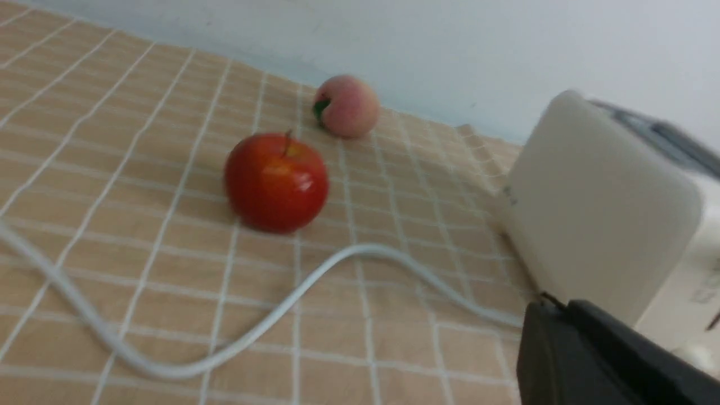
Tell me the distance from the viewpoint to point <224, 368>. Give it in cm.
28.1cm, roughly.
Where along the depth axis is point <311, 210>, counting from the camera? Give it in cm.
It's roughly 37.0cm from the lens.
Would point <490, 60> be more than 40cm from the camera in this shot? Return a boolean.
true
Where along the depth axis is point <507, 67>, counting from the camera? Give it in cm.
Roughly 77.1cm.
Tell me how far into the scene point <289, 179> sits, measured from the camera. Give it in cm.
Depth: 35.2cm.
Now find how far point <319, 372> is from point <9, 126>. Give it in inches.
Close to 12.0in.
